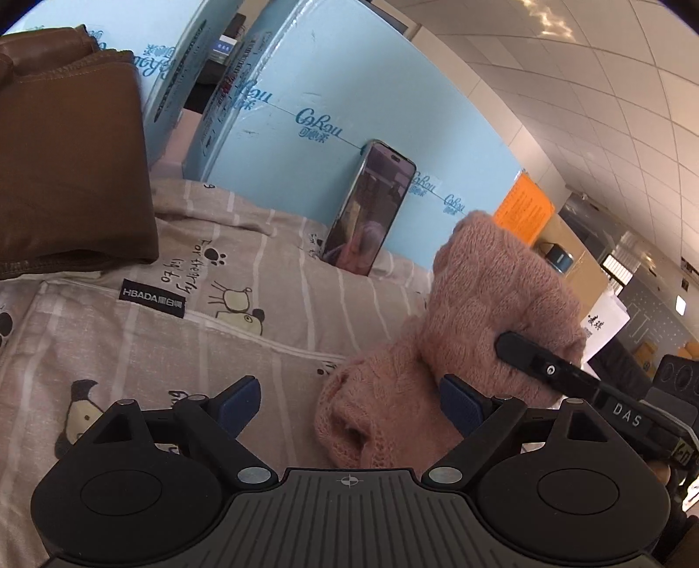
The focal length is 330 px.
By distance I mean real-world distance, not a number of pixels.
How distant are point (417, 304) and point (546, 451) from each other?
0.333 meters

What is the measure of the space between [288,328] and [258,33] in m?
0.322

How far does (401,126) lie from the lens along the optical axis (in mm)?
336

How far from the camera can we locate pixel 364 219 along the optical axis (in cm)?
36.4

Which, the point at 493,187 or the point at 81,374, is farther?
the point at 493,187

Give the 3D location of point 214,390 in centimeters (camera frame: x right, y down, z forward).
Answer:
(-7.4, 4.9, 16.1)

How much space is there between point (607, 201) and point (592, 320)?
502.5 cm

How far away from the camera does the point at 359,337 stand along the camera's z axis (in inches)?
11.32

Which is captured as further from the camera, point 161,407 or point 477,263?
point 477,263

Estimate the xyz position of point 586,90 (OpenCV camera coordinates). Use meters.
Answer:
(2.243, -2.009, 2.002)

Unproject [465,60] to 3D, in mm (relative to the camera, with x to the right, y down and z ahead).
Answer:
(1519, -3210, 3303)

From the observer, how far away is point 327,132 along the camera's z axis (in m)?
0.304

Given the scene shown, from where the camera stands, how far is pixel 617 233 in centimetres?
440.2

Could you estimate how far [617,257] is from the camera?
443.7 cm

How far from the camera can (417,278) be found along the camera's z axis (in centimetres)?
47.7

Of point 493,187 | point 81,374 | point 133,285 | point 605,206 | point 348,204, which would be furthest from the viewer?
point 605,206

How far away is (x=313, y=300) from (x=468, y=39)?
406.6cm

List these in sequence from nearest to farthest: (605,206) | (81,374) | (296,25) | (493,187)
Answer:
1. (81,374)
2. (296,25)
3. (493,187)
4. (605,206)

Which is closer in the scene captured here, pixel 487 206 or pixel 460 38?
pixel 487 206

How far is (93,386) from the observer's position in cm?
11.2

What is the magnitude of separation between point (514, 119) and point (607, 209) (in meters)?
2.406

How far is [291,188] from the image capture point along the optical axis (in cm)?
33.0

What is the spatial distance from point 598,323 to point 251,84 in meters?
1.195
